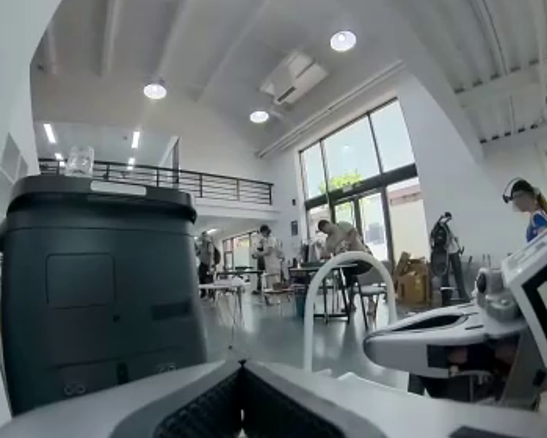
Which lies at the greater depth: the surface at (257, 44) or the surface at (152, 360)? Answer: The more distant is the surface at (257, 44).
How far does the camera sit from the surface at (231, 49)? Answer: 4.34 m.
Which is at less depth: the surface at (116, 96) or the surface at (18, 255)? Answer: Should be the surface at (18, 255).
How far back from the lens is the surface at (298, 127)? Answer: Around 5.96 m.
